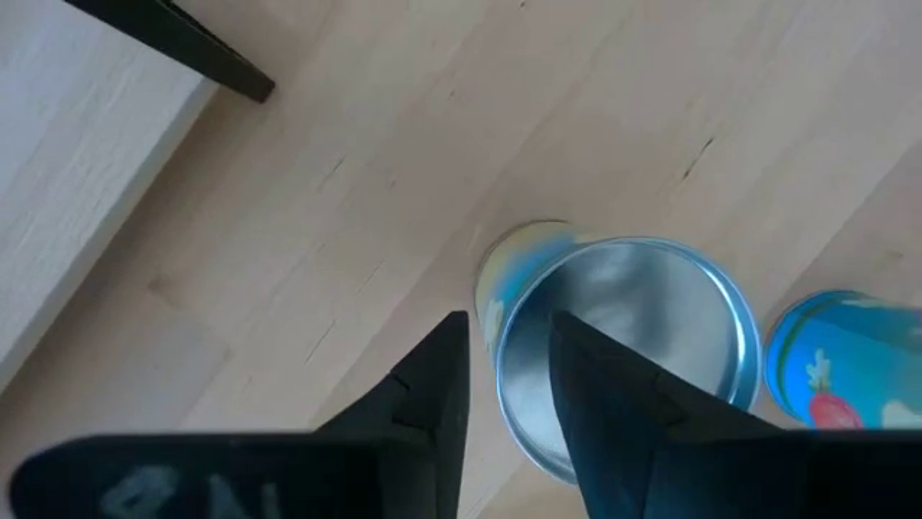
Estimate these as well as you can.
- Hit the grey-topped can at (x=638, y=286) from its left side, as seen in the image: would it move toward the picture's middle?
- no
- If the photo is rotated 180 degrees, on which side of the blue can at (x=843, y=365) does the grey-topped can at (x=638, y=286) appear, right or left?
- right
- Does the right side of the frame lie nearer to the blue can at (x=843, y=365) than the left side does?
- yes
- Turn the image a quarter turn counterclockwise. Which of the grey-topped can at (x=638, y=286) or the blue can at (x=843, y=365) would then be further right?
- the blue can
